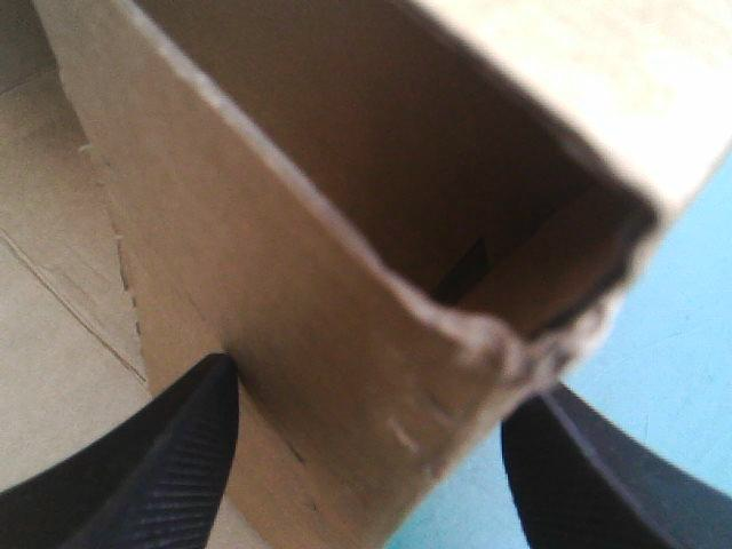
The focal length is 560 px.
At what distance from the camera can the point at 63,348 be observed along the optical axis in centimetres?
23.3

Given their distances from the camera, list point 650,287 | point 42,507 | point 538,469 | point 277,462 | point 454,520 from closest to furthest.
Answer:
point 42,507, point 538,469, point 277,462, point 454,520, point 650,287

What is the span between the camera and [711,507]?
0.069 meters

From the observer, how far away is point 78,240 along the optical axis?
0.256 m

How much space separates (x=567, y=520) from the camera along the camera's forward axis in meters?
0.088

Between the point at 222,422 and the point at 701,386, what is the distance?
212 millimetres

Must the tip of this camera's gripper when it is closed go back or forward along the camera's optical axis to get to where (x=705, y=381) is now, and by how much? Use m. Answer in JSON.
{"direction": "forward", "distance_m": 0.115}

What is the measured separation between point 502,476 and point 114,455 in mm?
172

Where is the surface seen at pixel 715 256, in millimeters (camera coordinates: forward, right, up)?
(265, 163, -4)

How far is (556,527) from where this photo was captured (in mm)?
92

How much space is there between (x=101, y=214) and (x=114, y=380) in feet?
0.262

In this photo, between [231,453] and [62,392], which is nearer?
[231,453]

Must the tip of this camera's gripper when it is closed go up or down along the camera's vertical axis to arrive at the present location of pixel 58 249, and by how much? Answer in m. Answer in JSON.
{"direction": "up", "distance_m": 0.031}

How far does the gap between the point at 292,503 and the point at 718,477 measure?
0.172 meters

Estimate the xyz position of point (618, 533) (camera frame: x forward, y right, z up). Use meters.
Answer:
(0.071, 0.032, -0.036)

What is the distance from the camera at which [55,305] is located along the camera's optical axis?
0.241 meters

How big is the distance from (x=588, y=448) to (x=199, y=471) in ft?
0.208

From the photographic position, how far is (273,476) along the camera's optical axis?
15.1 cm

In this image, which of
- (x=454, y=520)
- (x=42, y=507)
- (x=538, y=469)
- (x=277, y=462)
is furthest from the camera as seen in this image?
(x=454, y=520)

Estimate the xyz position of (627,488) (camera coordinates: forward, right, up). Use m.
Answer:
(0.074, 0.034, -0.031)

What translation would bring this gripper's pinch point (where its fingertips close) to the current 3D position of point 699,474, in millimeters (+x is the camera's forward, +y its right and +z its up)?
(99, 129, -56)

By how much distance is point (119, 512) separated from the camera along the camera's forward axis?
0.219 ft

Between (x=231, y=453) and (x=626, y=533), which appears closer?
(x=626, y=533)

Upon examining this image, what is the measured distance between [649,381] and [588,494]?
180mm

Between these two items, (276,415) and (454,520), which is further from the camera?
(454,520)

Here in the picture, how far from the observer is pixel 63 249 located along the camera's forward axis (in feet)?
0.831

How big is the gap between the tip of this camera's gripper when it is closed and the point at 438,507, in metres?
0.112
